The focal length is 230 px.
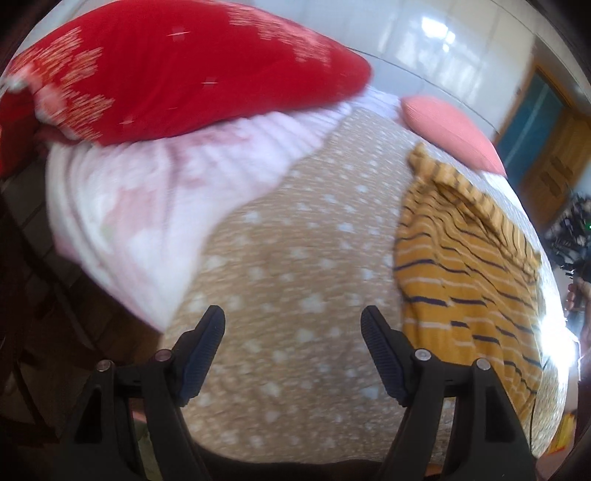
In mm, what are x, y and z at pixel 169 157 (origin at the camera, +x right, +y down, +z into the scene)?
(-160, -118, 246)

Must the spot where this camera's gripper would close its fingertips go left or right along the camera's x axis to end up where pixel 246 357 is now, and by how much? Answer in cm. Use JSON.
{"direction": "left", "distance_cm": 3.7}

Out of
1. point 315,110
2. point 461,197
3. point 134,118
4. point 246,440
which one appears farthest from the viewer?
point 315,110

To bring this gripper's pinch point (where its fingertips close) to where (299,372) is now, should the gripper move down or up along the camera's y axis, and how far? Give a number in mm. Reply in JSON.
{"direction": "down", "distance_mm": 66}

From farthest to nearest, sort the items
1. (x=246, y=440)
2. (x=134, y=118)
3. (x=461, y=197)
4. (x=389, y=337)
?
(x=461, y=197) → (x=134, y=118) → (x=246, y=440) → (x=389, y=337)

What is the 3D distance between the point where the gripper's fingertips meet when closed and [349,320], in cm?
6.5

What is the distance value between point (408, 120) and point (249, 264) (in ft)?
2.201

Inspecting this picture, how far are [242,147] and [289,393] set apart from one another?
31.3 centimetres

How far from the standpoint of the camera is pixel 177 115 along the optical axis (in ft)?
0.853

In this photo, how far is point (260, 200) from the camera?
0.227 metres

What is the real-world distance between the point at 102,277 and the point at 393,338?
0.368 meters

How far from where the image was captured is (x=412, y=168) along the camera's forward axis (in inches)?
15.52

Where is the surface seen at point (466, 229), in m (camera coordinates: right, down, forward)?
(0.286, -0.030, 0.293)

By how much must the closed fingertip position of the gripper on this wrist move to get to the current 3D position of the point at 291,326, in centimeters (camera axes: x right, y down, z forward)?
(0.0, 2.5, 3.7)

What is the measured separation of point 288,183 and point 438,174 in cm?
26.6

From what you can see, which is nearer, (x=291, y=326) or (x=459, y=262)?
(x=291, y=326)

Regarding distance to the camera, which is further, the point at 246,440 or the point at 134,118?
the point at 134,118

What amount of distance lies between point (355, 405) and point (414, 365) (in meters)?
0.140

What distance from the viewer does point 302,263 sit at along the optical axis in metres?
0.191

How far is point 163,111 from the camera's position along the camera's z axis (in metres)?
0.238

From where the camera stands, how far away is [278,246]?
19.6cm

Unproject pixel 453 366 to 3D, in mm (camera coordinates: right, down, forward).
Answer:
(62, 46, 63)

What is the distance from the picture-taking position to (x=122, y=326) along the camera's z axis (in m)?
0.515

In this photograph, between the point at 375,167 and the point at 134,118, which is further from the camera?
the point at 375,167

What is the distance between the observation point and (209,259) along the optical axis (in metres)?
0.177

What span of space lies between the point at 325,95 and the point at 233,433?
575 millimetres

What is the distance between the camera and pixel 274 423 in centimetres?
15.2
